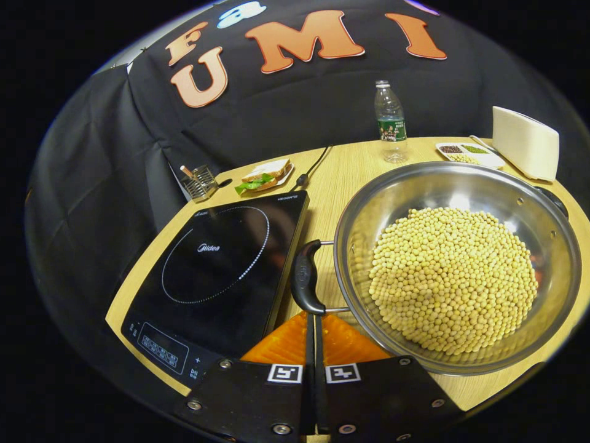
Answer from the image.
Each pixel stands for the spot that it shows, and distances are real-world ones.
- How much distance lies between the spot at (174, 209) and the spot at (369, 154), point to point?
- 83.7 centimeters
- Can you see whether the spot at (196, 225) or the spot at (174, 209) is farther from the camera?
- the spot at (174, 209)
- I need to know: is the spot at (318, 351) nearer the camera than the spot at (428, 221) is?
- yes
- Which is the more faraway one, the spot at (369, 154) or the spot at (295, 156)?
- the spot at (295, 156)
- I need the actual distance from the spot at (402, 210) to the spot at (428, 221), not the on-screen one.
- 3.9 centimeters
